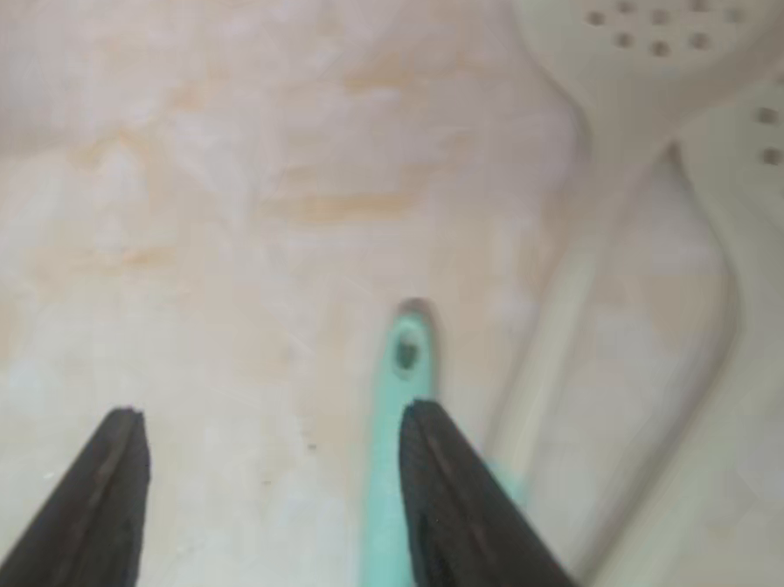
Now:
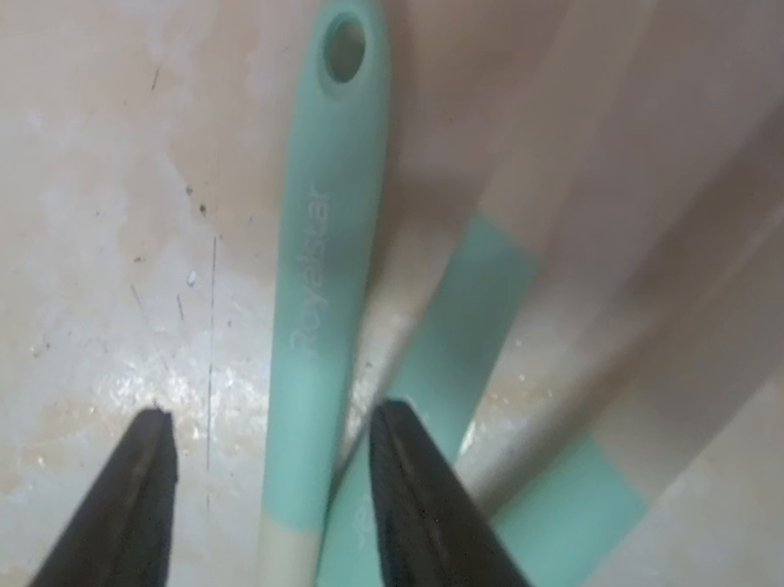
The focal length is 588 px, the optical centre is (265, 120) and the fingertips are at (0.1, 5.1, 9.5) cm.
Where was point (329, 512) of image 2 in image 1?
out of view
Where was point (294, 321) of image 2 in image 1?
[376, 529]
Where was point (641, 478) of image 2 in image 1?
out of view
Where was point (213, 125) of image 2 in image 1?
[322, 389]
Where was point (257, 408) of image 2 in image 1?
out of view
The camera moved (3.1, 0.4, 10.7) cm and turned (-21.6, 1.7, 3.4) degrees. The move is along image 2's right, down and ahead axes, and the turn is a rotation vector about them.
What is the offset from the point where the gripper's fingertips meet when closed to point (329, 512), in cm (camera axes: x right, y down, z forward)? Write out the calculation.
Same point in image 1: out of view, so can't triangulate
Depth by eye ≈ 13.5 cm
Right of the camera ≈ 1.5 cm
Down from the camera ≈ 8.4 cm
From the fingertips = (right, down, depth) - fingertips = (1.5, 8.4, 13.5) - (0.1, 5.1, 9.5) = (1.4, 3.3, 4.0) cm
Is that point where the fingertips would close? no
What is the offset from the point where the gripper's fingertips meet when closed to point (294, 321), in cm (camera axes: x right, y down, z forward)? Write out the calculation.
Same point in image 1: (376, 529)
Lens distortion: small, but non-square pixels can throw off triangulation
Depth by eye ≈ 13.0 cm
Right of the camera ≈ 0.6 cm
Down from the camera ≈ 4.2 cm
From the fingertips = (right, down, depth) - fingertips = (0.6, 4.2, 13.0) - (0.1, 5.1, 9.5) = (0.5, -0.9, 3.5) cm
Is that point where the fingertips would close? no
